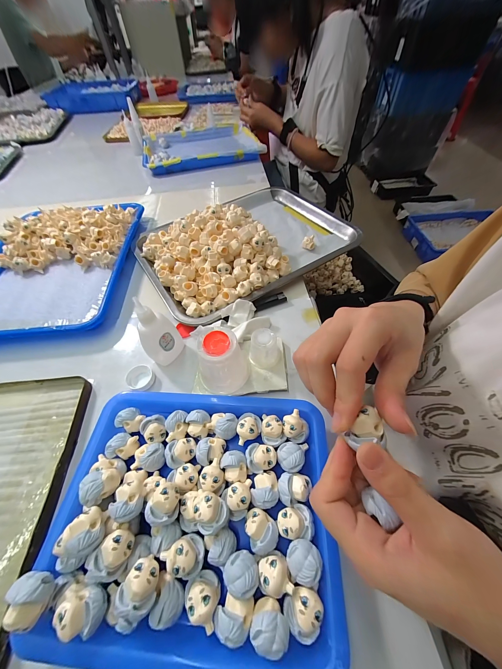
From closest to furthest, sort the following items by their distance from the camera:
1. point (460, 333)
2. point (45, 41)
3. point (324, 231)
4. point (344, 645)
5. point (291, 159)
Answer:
point (344, 645) < point (460, 333) < point (324, 231) < point (291, 159) < point (45, 41)

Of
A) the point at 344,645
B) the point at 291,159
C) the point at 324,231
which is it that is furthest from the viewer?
the point at 291,159

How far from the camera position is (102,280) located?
0.378 meters

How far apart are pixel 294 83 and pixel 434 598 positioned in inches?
46.27

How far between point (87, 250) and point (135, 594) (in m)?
0.453

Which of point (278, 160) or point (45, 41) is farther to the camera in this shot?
point (45, 41)

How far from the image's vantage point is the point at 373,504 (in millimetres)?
142

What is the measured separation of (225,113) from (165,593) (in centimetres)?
128.6

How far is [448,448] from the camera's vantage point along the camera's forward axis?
198mm

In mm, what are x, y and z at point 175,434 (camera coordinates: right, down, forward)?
(-73, 96, 222)

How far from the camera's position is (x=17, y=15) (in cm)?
120.4

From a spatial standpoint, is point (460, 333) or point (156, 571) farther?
point (460, 333)

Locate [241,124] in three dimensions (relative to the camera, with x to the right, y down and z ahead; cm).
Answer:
(-3.2, -70.4, 77.9)

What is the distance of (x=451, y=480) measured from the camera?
0.595 ft

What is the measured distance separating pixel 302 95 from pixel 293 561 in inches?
42.21

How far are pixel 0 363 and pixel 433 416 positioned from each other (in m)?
0.496

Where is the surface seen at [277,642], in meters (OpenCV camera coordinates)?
(0.016, 0.186, 0.140)

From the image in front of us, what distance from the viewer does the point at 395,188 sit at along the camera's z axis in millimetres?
1948

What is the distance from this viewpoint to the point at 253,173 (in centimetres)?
65.3

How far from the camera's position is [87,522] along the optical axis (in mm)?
165

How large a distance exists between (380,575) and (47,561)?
0.222 m

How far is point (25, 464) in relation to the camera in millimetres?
229
